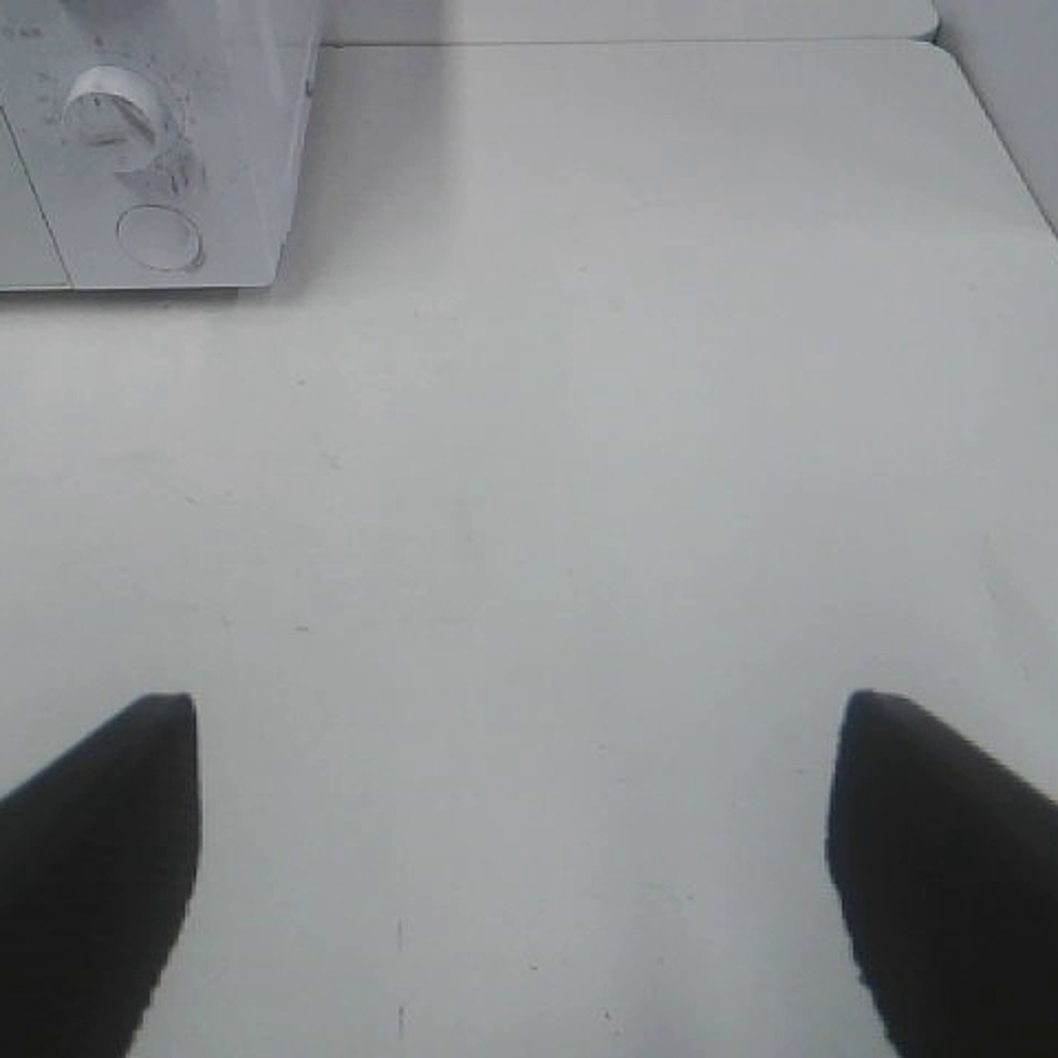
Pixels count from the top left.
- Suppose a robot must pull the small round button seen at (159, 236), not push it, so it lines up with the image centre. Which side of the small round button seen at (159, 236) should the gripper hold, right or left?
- right
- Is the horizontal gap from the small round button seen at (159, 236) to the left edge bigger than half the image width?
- no
